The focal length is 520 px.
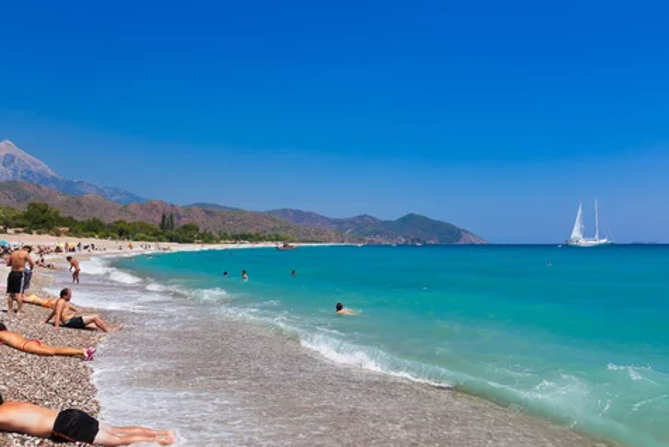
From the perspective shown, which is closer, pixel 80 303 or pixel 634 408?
pixel 634 408

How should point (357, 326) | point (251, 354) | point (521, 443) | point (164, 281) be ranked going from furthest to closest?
point (164, 281) → point (357, 326) → point (251, 354) → point (521, 443)

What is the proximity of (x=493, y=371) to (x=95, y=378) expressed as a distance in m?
9.08

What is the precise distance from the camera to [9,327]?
1416 cm

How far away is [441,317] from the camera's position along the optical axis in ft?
74.0

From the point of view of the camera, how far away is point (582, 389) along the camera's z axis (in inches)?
444

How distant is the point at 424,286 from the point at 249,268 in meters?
32.9

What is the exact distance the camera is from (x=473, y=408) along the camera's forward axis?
9753 millimetres

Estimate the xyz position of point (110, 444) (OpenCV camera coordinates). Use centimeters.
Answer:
(-296, 293, 689)

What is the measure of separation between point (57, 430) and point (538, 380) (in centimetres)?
994

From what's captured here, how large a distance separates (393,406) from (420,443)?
1876mm

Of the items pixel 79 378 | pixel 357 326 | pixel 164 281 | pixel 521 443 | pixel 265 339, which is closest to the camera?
pixel 521 443

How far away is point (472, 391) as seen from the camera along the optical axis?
1103cm

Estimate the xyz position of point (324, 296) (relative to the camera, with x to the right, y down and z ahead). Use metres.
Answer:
(-0.60, 4.48, 31.53)

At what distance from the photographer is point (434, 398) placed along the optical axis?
10.3 m

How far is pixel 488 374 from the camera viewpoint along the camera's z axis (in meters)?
12.6

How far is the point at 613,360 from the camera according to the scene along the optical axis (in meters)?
14.5

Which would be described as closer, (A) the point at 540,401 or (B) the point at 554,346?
(A) the point at 540,401

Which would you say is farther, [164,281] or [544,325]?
[164,281]

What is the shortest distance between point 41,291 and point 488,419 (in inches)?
989

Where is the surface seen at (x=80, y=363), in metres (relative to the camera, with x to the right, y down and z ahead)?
(-5.48, 3.02, 11.26)

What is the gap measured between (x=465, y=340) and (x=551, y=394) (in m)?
6.26

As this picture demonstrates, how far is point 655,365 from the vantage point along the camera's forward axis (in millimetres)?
13841
